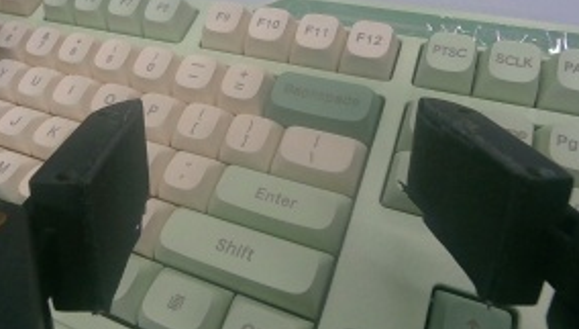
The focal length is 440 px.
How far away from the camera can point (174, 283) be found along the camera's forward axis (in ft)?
0.403

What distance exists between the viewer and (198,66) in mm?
158

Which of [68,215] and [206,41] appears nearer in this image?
[68,215]

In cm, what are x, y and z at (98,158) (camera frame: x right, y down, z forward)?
(-3.2, -0.1, 7.2)

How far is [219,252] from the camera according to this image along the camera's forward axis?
12.5cm

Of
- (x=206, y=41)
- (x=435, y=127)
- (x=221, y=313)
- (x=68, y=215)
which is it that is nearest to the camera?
(x=68, y=215)

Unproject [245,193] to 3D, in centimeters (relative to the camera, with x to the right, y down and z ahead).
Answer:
(-1.3, 0.8, 13.4)

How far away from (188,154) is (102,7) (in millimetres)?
88

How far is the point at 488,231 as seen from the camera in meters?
0.078

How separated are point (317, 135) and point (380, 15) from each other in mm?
61

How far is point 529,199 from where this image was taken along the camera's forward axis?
0.071 m

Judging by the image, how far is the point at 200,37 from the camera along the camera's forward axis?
0.577ft

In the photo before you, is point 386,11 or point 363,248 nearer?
point 363,248

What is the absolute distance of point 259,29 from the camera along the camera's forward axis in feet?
0.532

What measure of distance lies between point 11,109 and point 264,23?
0.340ft

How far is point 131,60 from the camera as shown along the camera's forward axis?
0.545 feet

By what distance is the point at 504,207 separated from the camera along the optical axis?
74mm

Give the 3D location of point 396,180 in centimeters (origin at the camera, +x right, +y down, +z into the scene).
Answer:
(3.1, 0.5, 13.4)

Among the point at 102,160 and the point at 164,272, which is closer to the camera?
the point at 102,160

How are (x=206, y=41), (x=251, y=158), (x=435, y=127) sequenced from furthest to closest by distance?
(x=206, y=41) > (x=251, y=158) > (x=435, y=127)

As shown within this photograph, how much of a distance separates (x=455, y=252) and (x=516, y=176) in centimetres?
2.2

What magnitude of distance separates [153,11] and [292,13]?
0.187ft

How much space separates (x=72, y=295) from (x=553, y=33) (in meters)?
0.167
